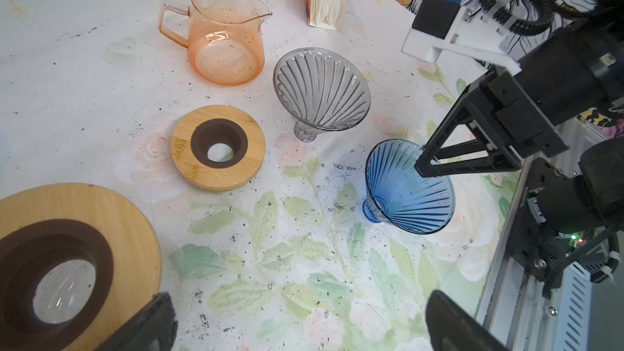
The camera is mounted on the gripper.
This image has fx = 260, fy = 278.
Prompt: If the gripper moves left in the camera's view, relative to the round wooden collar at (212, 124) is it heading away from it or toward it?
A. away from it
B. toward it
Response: B

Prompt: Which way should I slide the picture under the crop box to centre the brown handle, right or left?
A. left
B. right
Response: B

